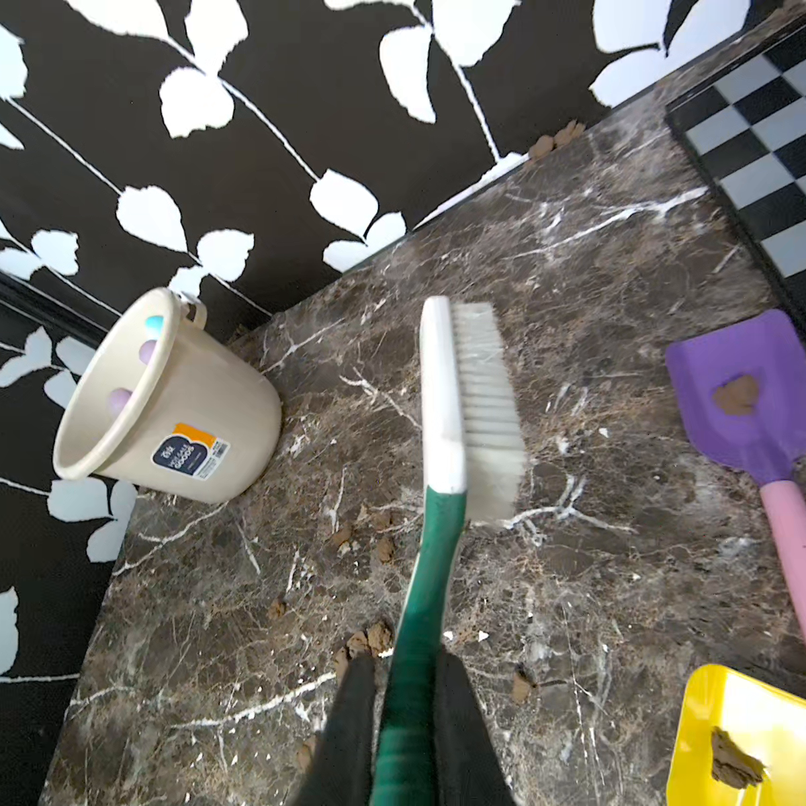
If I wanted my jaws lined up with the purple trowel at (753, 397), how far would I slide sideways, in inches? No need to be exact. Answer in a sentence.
The lateral shift required before the jaws line up with the purple trowel at (753, 397) is 8 inches right.
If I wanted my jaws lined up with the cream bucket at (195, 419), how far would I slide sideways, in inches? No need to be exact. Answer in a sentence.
The lateral shift required before the jaws line up with the cream bucket at (195, 419) is 9 inches left.
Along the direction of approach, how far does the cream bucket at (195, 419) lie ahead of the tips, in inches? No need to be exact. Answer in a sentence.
Along the tool axis, the cream bucket at (195, 419) sits beyond the tool tip by 14 inches.
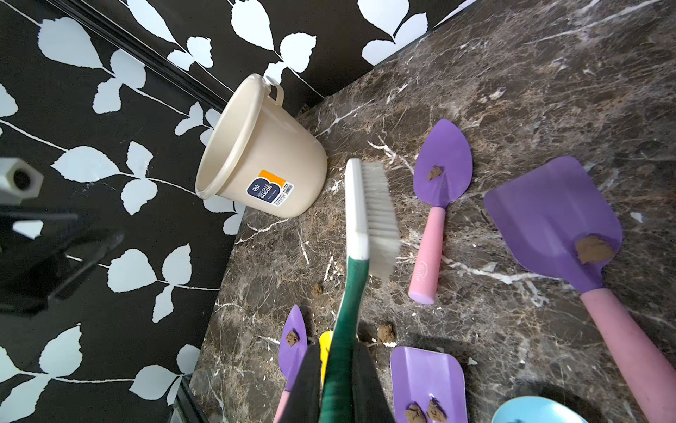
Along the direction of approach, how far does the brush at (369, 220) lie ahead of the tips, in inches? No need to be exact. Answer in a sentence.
Along the tool axis, the brush at (369, 220) sits beyond the tool tip by 2 inches.
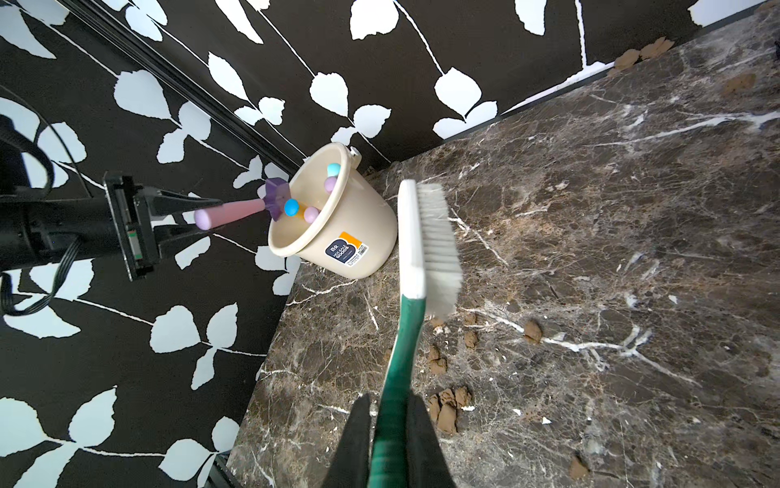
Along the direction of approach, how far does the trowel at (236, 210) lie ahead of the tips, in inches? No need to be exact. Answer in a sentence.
Along the tool axis, the trowel at (236, 210) sits beyond the tool tip by 11 inches.
